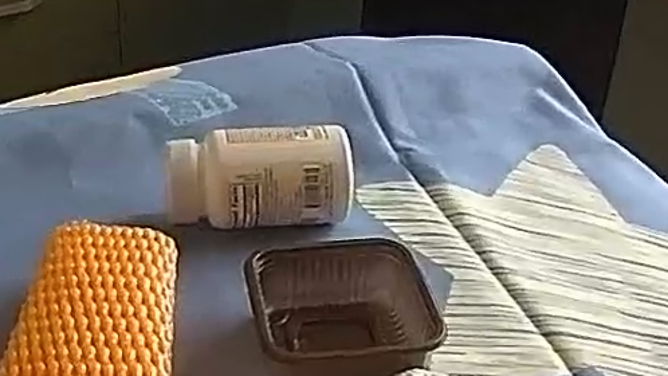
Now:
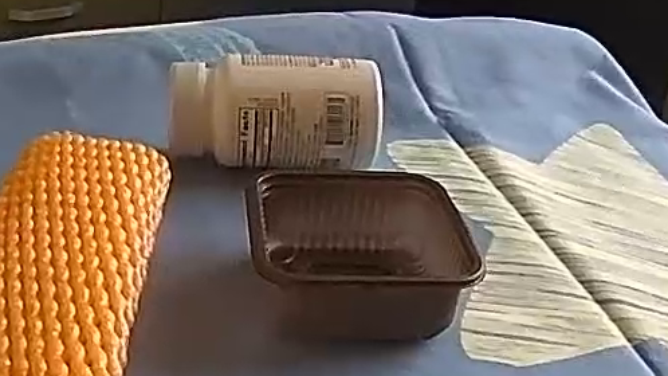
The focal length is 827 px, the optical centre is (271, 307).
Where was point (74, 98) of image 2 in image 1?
[76, 167]
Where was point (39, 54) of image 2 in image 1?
[40, 124]
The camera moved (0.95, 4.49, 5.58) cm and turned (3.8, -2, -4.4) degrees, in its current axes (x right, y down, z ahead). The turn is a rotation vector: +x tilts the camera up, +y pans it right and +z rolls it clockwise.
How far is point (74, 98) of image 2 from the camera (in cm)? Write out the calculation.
In image 1: (76, 167)
Lens distortion: too large to triangulate
Depth by eye ~ 36.0 cm
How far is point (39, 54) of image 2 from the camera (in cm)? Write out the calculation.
In image 1: (40, 124)
Lens distortion: too large to triangulate
Depth by eye ~ 37.7 cm
